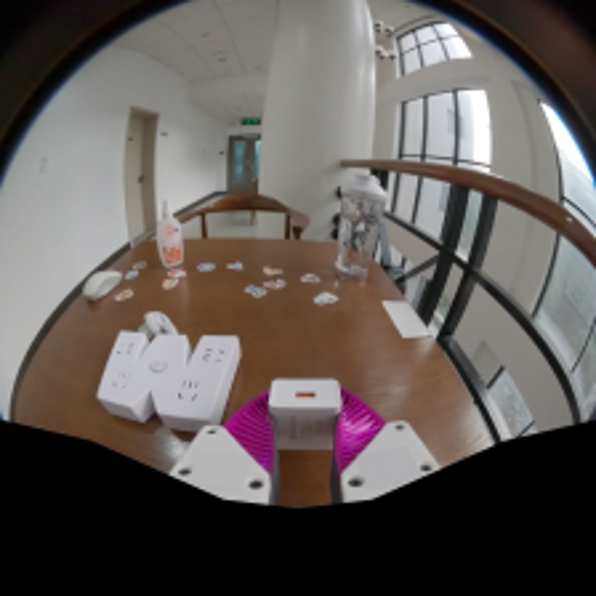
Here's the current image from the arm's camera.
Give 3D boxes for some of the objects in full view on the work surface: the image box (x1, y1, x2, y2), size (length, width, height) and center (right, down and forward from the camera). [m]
- white power strip: [98, 333, 239, 431], [0.158, 0.104, 0.034], [-0.138, 0.086, 0.201] m

